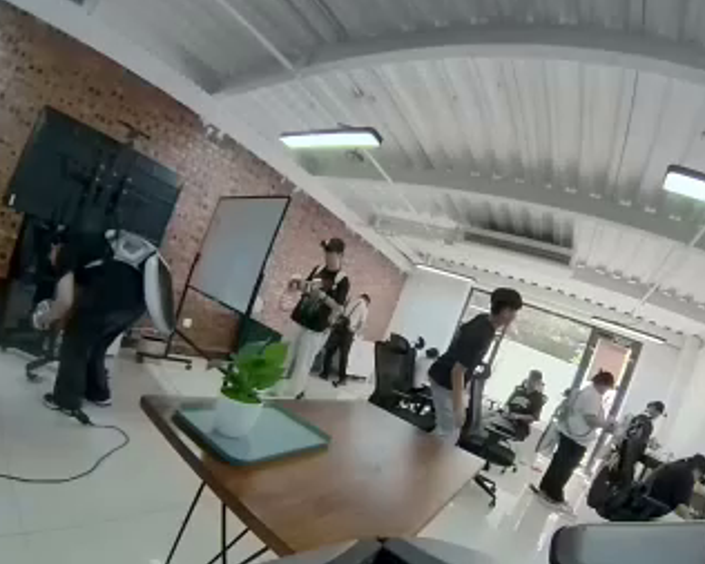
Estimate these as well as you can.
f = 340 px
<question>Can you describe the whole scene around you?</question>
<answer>I see a bright, open room with a brick wall, a pale corrugated ceiling and a glossy white floor, tilted in my view. A wooden table with a potted plant on a tray is in front of me, and several people are standing, bending or sitting around the room. There are also office chairs, a board on a stand and a large dark screen by the brick wall.</answer>
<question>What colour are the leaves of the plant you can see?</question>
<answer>Green</answer>
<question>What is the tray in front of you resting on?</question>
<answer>The wooden table</answer>
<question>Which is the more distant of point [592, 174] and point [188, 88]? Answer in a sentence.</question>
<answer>Depth comparison of point [592, 174] and point [188, 88]: the farther is point [188, 88].</answer>
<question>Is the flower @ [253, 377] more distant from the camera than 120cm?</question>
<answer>no</answer>
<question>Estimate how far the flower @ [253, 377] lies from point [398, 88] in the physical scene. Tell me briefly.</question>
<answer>From point [398, 88] to the flower @ [253, 377] it is 288cm.</answer>
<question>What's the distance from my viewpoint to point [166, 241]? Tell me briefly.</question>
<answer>By my estimate, point [166, 241] is 336cm from the camera.</answer>
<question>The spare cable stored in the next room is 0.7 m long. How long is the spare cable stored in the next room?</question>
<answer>0.7 m</answer>
